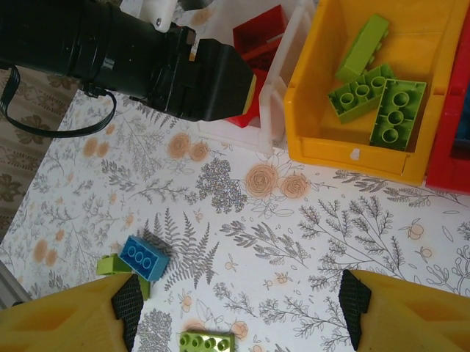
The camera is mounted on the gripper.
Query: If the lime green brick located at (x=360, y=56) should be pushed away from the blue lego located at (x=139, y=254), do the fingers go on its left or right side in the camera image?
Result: left
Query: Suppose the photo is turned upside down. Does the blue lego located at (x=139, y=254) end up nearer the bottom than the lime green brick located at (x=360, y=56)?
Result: no
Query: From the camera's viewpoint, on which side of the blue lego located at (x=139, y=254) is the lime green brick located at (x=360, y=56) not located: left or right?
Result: left
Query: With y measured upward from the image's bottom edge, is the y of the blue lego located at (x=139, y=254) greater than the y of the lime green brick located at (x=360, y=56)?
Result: no
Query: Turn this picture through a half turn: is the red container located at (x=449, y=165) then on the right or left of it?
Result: left
